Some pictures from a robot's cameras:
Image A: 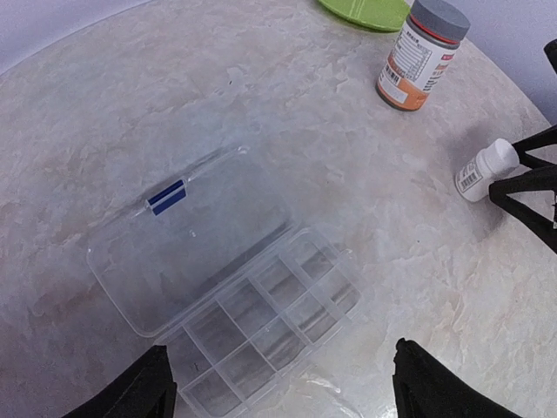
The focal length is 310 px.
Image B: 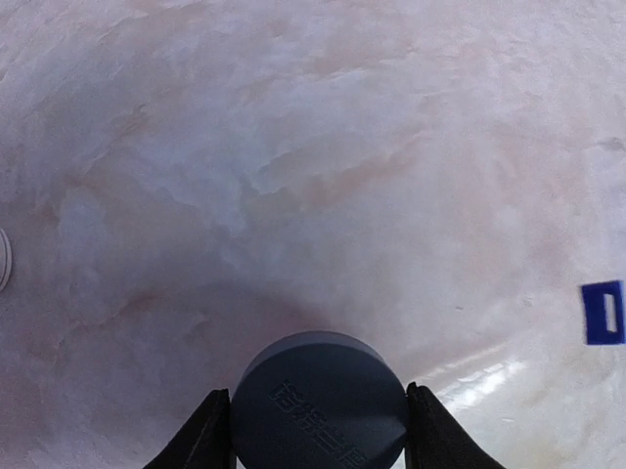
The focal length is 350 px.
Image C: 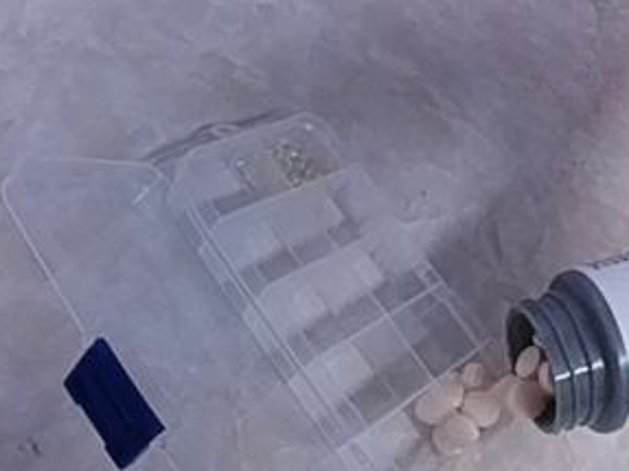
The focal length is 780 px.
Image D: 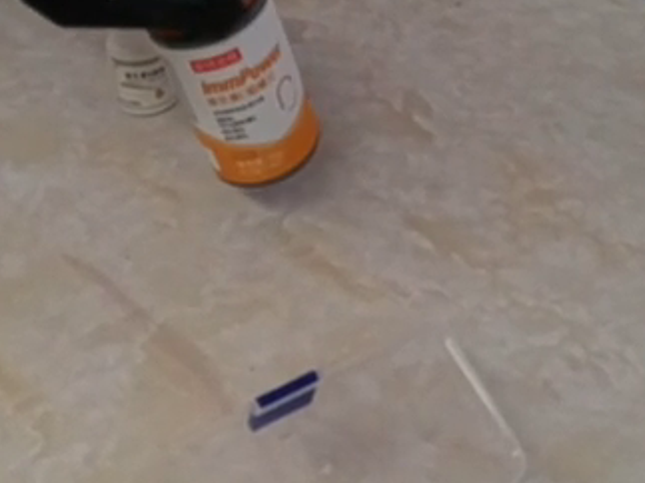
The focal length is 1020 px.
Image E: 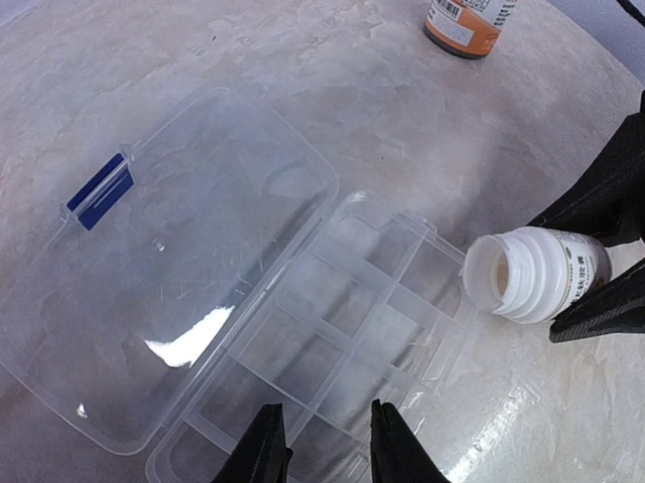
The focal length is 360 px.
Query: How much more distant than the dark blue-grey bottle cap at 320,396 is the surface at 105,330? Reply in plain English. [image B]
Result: About 2.9 cm further away.
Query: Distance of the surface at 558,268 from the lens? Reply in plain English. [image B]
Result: The camera is 13.6 cm from the surface at 558,268.
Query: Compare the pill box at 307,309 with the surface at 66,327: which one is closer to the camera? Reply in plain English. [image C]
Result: Looks like the surface at 66,327.
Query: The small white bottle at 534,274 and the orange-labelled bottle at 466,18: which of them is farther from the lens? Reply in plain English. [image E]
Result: The orange-labelled bottle is the more distant one.
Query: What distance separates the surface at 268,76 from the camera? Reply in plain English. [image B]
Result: Approximately 13.2 cm.
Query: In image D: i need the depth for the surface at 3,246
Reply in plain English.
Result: The depth is 46.3 cm.
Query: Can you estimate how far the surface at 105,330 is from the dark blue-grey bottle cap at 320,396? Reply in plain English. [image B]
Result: They're about 8.8 cm apart.
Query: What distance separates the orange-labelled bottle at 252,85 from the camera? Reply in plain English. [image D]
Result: The camera is 40.5 cm from the orange-labelled bottle at 252,85.
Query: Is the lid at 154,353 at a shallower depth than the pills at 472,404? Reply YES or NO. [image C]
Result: YES
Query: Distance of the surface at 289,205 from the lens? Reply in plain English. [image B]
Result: 12.7 cm from the camera.
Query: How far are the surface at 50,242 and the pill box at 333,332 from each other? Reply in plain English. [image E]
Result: I'd say 12.8 cm.
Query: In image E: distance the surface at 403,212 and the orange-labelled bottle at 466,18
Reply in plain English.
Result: They're about 14.4 cm apart.
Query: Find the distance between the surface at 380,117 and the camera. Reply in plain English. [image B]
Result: 13.5 cm.
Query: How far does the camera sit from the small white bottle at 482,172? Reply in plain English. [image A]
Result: Looks like 21.2 cm.
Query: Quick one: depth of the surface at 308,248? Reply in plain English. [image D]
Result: The camera is 45.9 cm from the surface at 308,248.
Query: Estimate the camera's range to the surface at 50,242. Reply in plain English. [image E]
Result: Maybe 12.6 cm.
